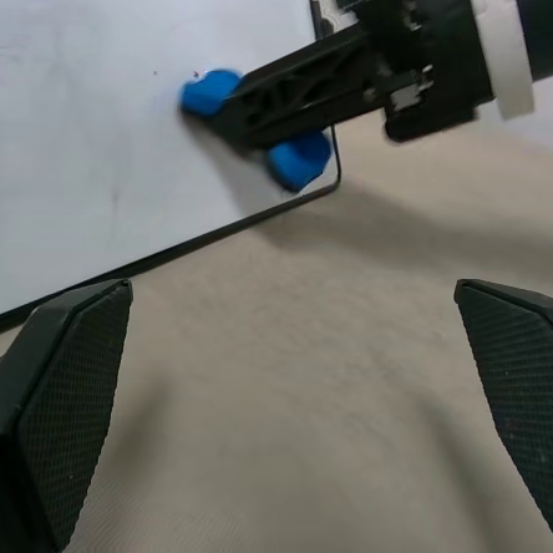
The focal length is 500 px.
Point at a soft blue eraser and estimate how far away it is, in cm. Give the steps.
Position in the image: (202, 99)
Endpoints: (190, 112), (222, 70)
Size in pixels = √((222 - 190)² + (112 - 70)²) = 53 px
Actual size ≈ 2.1 cm
Distance = focal length × actual size / size in pixels = 500 × 2.1 / 53 = 19.8 cm
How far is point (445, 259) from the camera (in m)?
0.22
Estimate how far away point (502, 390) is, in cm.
8.7
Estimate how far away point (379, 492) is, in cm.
11.2
